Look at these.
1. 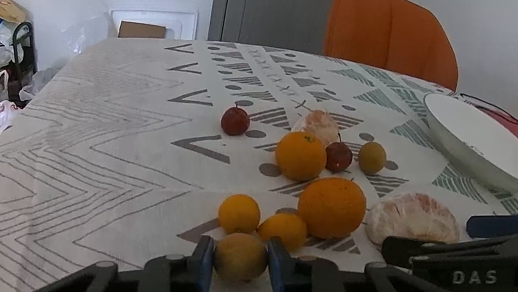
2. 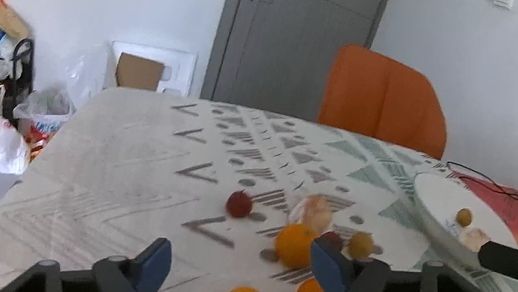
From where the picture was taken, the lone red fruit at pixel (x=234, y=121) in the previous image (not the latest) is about 0.269 meters away.
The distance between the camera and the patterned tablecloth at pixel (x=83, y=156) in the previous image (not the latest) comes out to 0.218 meters.
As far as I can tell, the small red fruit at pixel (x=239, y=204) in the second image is 0.291 meters from the camera.
